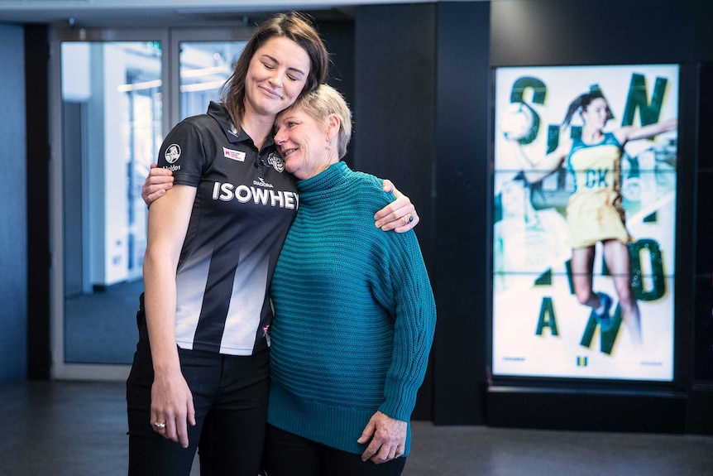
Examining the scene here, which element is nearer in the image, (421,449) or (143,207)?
(421,449)

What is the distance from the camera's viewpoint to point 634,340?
4328 mm

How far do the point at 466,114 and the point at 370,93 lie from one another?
0.59 metres

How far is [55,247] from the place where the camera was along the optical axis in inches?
210

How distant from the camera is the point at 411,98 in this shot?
172 inches

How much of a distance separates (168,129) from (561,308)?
2.98m

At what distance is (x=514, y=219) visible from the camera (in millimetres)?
4379

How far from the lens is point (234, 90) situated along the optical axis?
1882 mm

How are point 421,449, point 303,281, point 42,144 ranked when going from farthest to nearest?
1. point 42,144
2. point 421,449
3. point 303,281

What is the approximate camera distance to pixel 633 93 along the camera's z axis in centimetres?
426

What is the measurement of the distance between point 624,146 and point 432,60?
122cm

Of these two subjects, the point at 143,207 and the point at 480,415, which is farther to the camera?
the point at 143,207

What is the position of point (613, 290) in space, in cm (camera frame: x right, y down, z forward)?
(151, 31, 434)

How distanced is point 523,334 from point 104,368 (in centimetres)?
305

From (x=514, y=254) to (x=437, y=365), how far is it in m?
0.80

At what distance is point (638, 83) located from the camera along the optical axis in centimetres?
425

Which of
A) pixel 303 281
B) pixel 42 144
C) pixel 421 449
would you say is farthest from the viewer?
pixel 42 144

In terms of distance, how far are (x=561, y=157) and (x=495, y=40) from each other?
78 centimetres

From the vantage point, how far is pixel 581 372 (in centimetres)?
436

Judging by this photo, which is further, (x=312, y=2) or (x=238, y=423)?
(x=312, y=2)

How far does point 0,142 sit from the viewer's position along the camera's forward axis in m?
5.12

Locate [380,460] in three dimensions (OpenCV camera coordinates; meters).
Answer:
(0.06, 0.53, 1.75)

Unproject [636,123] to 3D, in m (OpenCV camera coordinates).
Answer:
(1.62, -0.66, 4.27)
